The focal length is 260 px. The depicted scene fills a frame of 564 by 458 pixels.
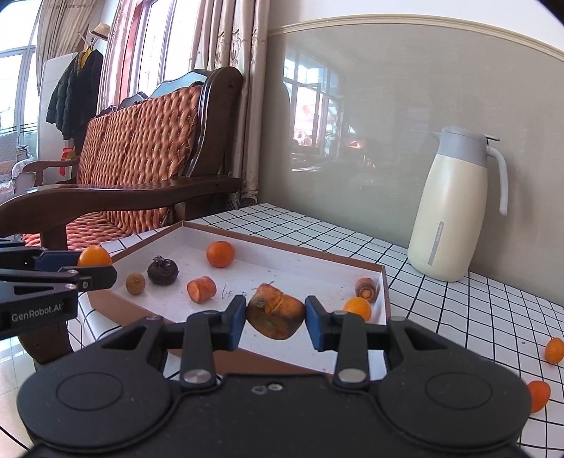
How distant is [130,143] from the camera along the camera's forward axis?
3.128ft

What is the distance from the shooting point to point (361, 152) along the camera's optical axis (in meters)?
0.60

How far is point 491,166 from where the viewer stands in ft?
1.33

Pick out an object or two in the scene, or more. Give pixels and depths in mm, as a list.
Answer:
- carrot chunk (275, 311): 127 mm

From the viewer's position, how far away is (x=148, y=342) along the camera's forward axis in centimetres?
6.9

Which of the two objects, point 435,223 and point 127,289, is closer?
point 127,289

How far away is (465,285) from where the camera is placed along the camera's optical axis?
1.302 feet

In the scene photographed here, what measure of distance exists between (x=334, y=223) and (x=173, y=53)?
1362mm

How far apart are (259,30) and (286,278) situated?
73.0 centimetres

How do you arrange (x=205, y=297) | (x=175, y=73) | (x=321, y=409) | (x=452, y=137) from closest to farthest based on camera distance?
(x=321, y=409) < (x=205, y=297) < (x=452, y=137) < (x=175, y=73)

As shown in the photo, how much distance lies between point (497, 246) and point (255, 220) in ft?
1.88

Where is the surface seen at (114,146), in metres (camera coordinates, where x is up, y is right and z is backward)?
(0.457, -0.780, -1.056)

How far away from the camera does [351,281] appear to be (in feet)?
1.20

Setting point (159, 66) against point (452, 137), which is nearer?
point (452, 137)

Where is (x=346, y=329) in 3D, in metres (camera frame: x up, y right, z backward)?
(-0.030, 0.024, -0.084)

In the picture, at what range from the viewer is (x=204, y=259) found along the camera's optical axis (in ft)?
1.35

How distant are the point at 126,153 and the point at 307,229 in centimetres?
87.3

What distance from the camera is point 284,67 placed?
664 mm
